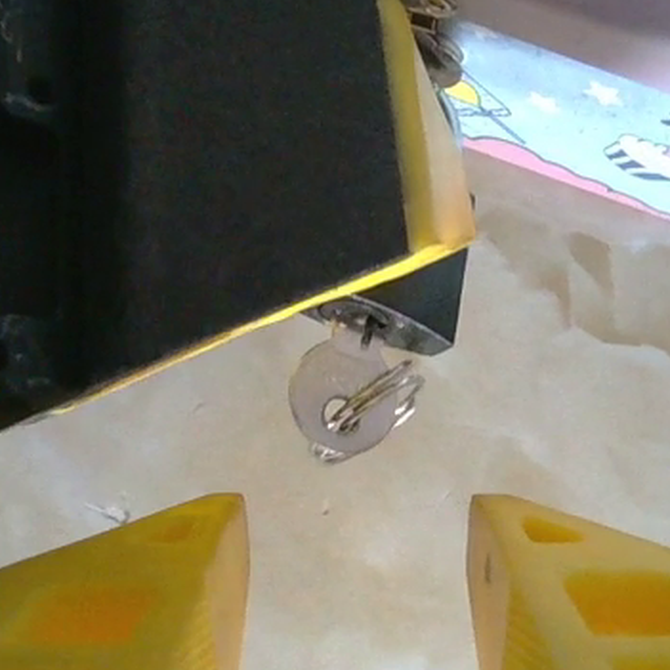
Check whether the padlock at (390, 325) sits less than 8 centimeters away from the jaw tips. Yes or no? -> yes
